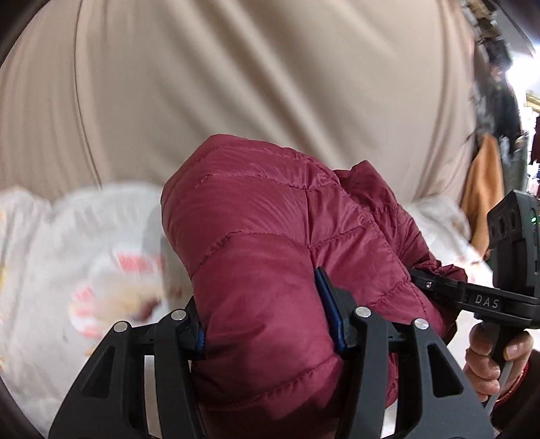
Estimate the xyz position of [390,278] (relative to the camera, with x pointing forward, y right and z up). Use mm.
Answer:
(112, 77, -35)

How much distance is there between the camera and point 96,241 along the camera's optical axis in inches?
11.74

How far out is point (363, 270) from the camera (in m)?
0.112

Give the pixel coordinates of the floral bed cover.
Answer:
[67,254]

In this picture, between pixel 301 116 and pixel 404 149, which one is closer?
pixel 301 116

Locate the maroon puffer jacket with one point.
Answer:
(270, 236)

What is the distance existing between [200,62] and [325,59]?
0.252 metres

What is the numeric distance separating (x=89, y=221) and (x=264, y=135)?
1.329ft

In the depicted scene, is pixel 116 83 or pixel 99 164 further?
pixel 99 164

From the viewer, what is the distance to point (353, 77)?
0.359 meters

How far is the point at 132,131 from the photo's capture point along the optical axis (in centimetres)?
32.8

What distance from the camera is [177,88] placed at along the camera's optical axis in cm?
30.9

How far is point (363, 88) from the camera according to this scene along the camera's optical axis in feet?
1.244

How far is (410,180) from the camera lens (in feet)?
2.030

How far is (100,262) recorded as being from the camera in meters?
0.282

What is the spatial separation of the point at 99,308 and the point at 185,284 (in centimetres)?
16.0

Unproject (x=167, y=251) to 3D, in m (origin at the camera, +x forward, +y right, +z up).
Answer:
(0.354, -0.186, -0.053)

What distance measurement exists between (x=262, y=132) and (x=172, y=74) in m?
0.220

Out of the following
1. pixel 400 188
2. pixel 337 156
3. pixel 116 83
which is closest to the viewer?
pixel 116 83
